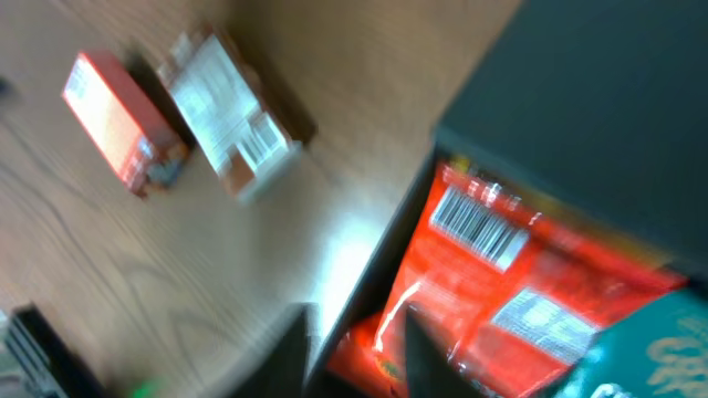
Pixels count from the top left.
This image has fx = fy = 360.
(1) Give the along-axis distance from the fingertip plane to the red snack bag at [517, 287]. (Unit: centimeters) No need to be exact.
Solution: 6
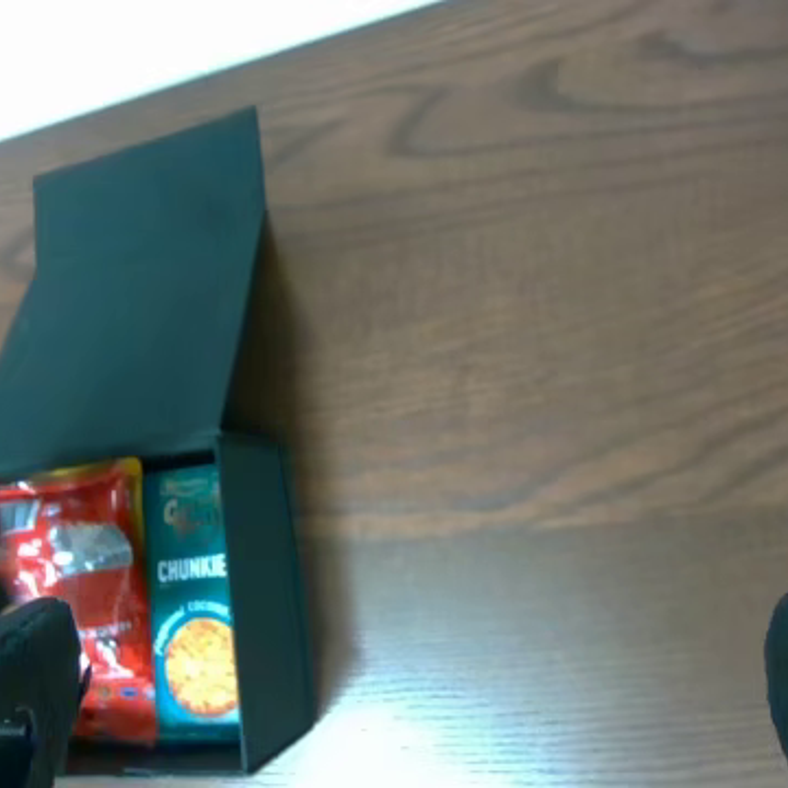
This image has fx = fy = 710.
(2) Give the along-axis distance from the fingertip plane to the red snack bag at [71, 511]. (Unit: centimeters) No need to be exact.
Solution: 29
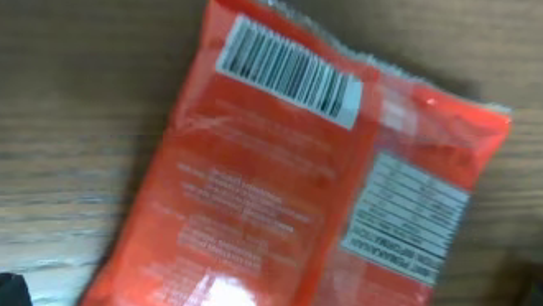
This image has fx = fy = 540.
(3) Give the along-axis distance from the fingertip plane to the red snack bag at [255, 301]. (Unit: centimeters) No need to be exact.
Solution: 4
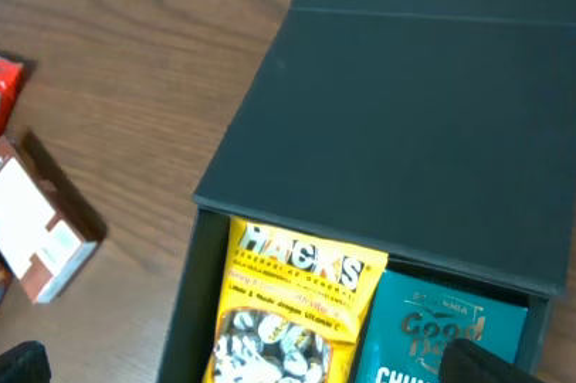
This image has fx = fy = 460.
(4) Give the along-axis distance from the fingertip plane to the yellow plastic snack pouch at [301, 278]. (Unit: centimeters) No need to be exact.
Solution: 19
